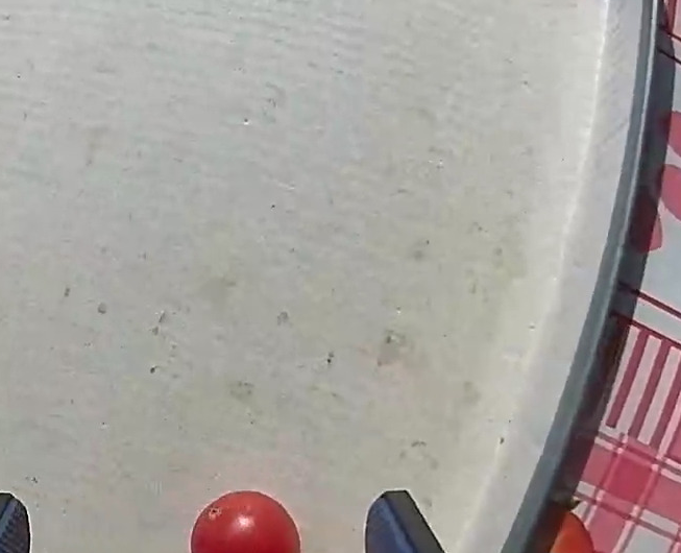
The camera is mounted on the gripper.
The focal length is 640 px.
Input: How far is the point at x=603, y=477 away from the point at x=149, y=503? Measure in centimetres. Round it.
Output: 11 centimetres
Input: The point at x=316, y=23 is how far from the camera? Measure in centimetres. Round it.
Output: 15 centimetres
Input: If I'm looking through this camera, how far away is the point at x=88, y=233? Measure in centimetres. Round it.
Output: 14 centimetres
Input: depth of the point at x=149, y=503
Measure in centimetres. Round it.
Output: 14 centimetres
